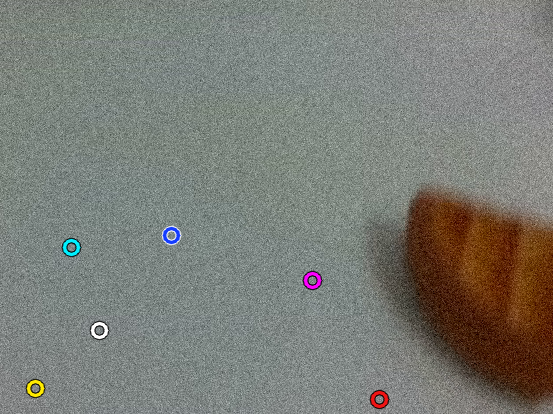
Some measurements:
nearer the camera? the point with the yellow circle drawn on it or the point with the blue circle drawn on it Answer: the point with the yellow circle drawn on it
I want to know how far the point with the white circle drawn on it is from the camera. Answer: 429 mm
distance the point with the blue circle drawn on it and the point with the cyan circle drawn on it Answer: 45 mm
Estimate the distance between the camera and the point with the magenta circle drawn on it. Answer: 461 mm
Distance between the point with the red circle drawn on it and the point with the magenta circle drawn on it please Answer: 66 mm
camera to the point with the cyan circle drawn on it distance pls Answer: 463 mm
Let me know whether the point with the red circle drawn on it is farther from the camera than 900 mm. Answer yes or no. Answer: no
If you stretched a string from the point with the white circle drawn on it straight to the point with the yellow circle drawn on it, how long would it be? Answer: 37 mm
